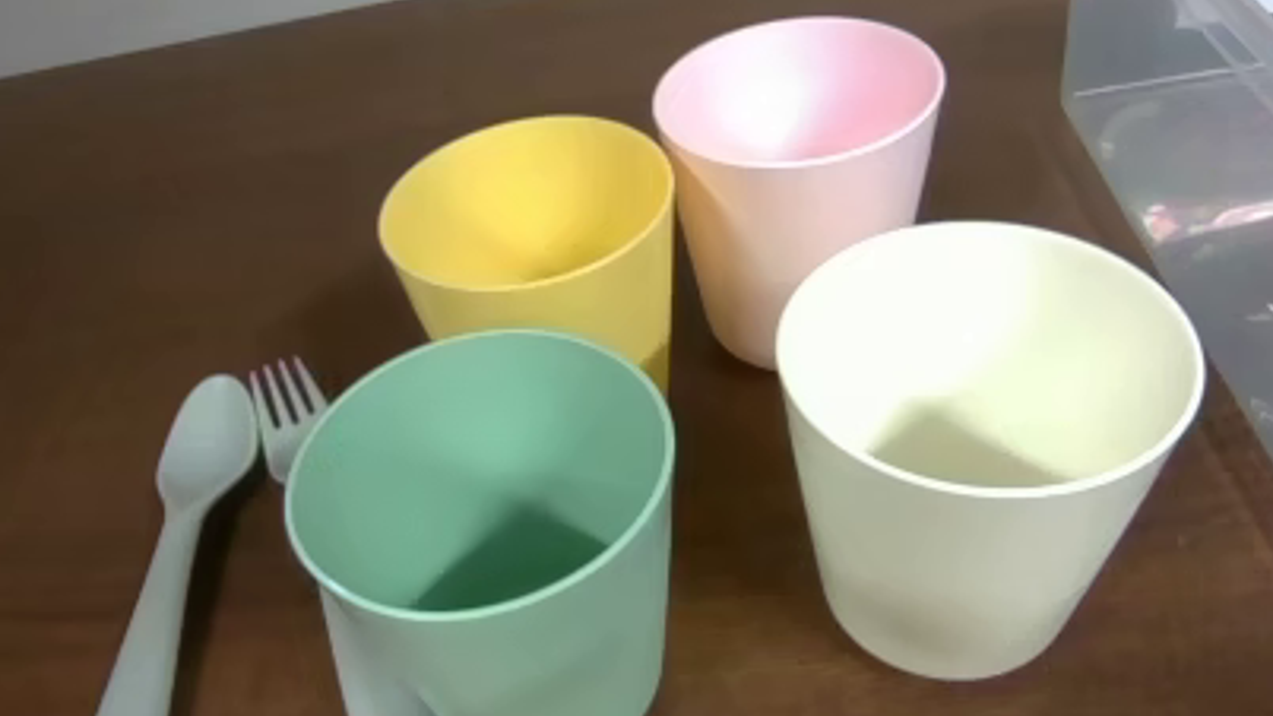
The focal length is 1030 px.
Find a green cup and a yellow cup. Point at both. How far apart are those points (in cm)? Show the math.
Green cup: at (476, 502), depth ~ 25.6 cm
Yellow cup: at (527, 213), depth ~ 30.0 cm
Gap in the image plane ~ 8.2 cm
Depth gap = 30.0 - 25.6 = 4.4 cm
Straight-line distance = sqrt(gap in the image plane**2 + depth gap**2) = sqrt(8.2**2 + 4.4**2) = 9.3 cm
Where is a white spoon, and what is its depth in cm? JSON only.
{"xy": [210, 448], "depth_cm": 33.1}
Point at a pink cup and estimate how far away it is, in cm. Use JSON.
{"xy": [802, 99], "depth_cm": 31.0}
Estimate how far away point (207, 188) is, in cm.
47.0
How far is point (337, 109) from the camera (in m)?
0.50
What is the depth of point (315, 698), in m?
0.27
